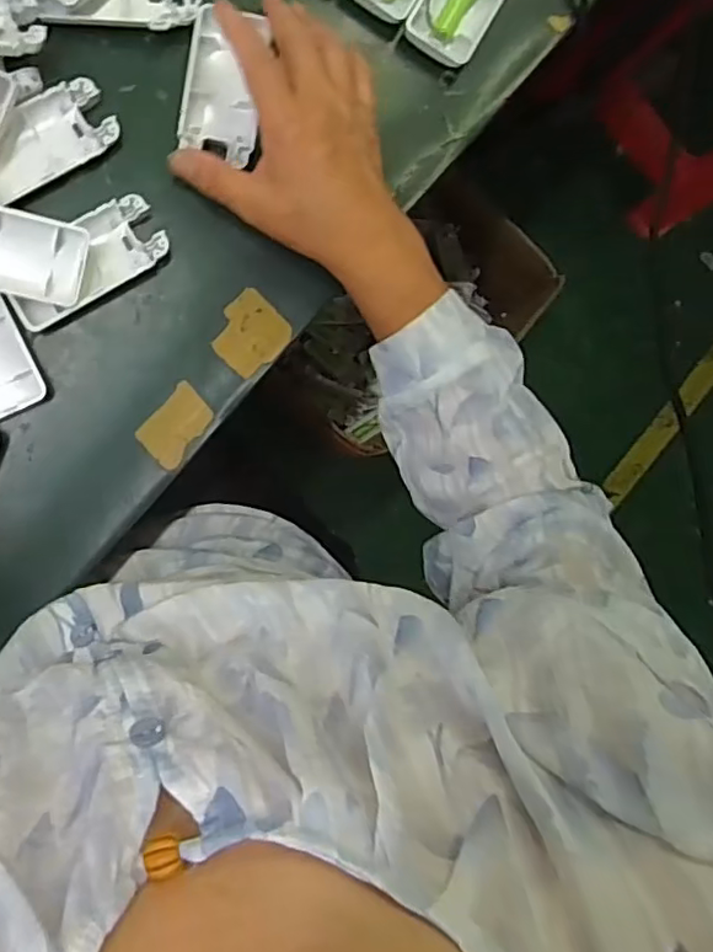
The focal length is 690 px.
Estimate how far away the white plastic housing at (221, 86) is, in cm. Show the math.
Edge pixels: (211, 4), (190, 149)
Physical size ~ 8.8 cm
Apparent size = sqrt((211 - 190)**2 + (149 - 4)**2) = 147 px
Depth = focal length * physical size / apparent size = 690 * 8.8 / 147 = 41.3 cm
